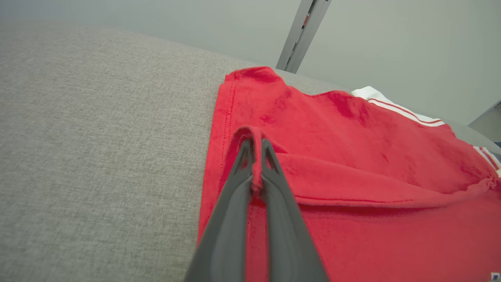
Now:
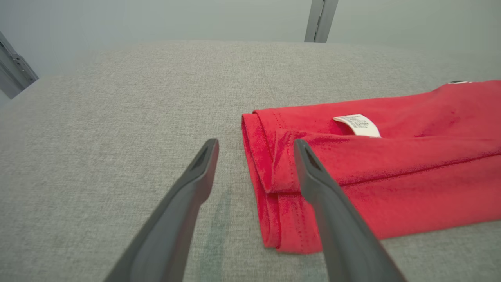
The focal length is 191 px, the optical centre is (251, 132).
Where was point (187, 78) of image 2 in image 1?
[126, 85]
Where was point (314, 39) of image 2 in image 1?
[286, 65]
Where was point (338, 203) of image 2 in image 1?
on the gripper
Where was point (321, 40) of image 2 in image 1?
[293, 68]
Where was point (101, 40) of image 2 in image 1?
[51, 9]
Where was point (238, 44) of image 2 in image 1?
[203, 54]
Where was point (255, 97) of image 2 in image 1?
[204, 126]
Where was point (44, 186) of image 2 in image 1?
out of view
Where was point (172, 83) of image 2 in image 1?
[104, 87]
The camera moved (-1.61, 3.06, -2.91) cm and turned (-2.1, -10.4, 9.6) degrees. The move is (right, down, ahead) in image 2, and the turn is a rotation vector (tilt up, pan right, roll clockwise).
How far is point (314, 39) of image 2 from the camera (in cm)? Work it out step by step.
Match in image 1: (286, 65)
Lens distortion: small
With the camera's turn undone = (286, 65) rotated by (2.1, 10.4, -9.6) degrees = (311, 45)
Parallax in y = 45 - 39 = 6 px, too small to triangulate
Estimated depth ≈ 61.6 cm
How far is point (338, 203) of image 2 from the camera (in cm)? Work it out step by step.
Match in image 1: it moves with the camera, so can't triangulate
Estimated depth ≈ 6.8 cm
